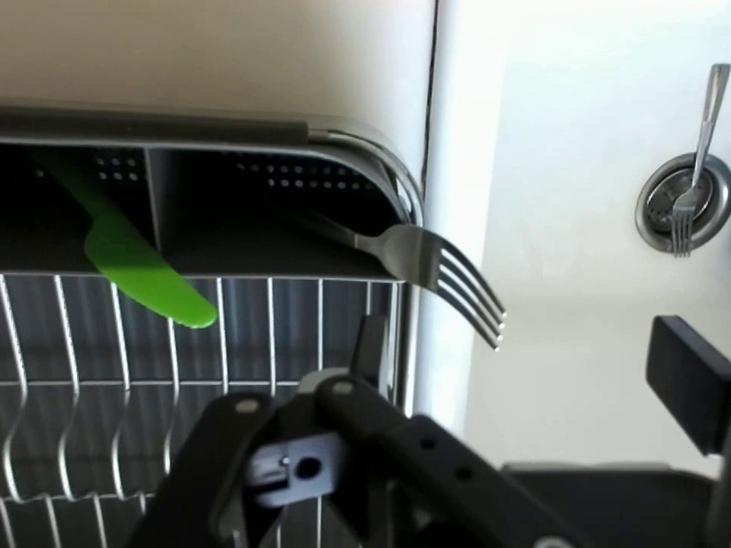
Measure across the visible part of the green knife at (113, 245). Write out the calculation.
Physical size ≈ 2.5 cm
Opposite edges: (92, 266), (134, 226)
Size in the image = sqrt((134 - 92)^2 + (266 - 226)^2) = 58 px
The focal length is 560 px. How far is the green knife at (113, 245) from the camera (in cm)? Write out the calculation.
Depth = focal length * physical size / size in the image = 560 * 2.5 / 58 = 24.1 cm
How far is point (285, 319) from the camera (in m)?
0.357
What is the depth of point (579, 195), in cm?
58.1
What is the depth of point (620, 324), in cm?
64.0
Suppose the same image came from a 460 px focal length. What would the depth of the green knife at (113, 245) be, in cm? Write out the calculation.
Depth = focal length * physical size / size in the image = 460 * 2.5 / 58 = 19.8 cm
